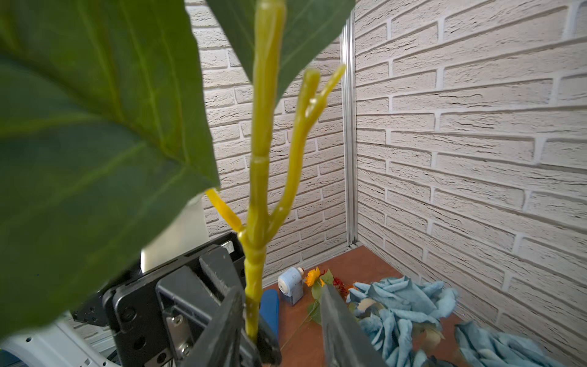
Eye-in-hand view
the spot at (485, 220)-the spot at (305, 306) closer to camera	the spot at (485, 220)
the spot at (301, 198) z-depth	788 mm
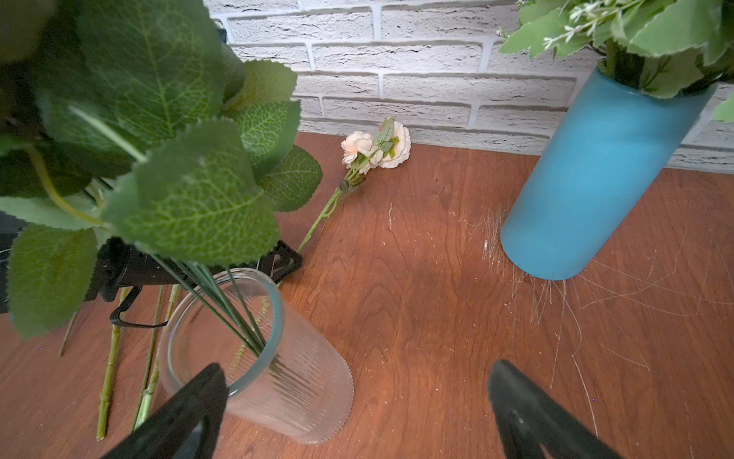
the blue vase seen at (602, 176)-the cream-peach flower seen at (374, 149) closer to camera	the blue vase
the spot at (444, 432) z-depth	269 mm
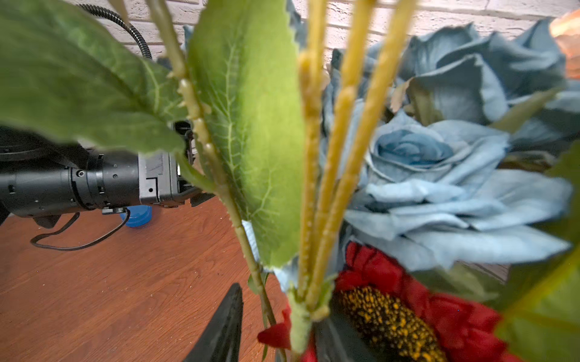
the spot at (89, 290) z-depth	346 mm
